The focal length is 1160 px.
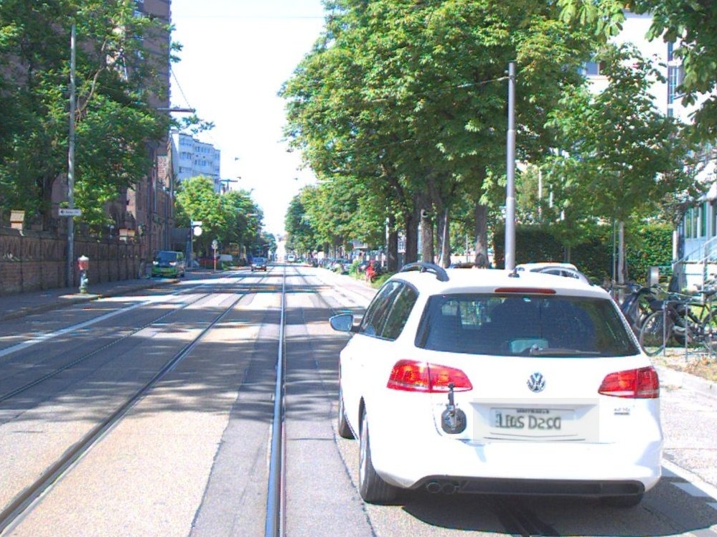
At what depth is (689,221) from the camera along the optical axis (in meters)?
53.4

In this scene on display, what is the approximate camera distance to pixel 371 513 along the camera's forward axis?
6931 mm

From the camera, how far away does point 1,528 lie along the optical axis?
21.9 ft

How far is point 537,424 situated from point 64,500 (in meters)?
3.07

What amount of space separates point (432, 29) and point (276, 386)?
71.0ft

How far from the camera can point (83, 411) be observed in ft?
37.3

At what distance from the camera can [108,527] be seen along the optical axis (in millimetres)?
6600

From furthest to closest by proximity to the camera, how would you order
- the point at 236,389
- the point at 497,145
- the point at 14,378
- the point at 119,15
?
the point at 119,15, the point at 497,145, the point at 14,378, the point at 236,389

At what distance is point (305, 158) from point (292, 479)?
174 feet

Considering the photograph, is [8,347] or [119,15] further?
[119,15]

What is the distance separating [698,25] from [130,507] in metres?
11.5

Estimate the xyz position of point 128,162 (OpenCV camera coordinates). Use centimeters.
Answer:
(-1148, -502, 5709)

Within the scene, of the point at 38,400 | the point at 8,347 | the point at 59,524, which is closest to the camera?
the point at 59,524

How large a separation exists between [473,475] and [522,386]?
0.69 meters

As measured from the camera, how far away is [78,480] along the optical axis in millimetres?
7857

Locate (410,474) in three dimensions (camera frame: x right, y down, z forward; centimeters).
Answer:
(27, 102, 608)

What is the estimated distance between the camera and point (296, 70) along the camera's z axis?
53520 mm

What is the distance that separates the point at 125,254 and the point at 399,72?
1472 inches

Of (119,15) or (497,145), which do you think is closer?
(497,145)

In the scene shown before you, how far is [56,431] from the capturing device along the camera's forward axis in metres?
10.1

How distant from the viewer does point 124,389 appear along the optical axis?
13.5 m

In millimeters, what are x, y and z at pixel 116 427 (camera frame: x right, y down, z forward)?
(-2254, 1413, 10724)

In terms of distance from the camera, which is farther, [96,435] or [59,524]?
[96,435]
